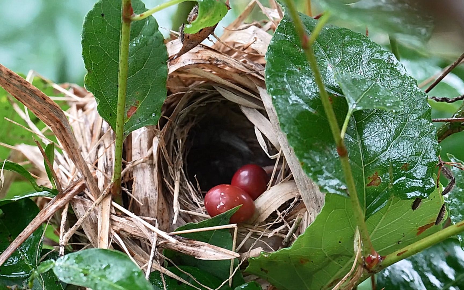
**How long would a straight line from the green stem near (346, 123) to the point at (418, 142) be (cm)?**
3.8 cm

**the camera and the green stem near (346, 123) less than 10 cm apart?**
Nope

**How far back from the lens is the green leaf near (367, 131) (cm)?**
21.3 cm

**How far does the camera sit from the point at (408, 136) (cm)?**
21.3 cm

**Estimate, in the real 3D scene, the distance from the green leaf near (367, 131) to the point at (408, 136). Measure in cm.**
1.5 cm

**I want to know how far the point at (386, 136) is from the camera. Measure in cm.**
21.4 cm

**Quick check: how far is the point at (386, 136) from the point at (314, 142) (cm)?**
3.1 cm

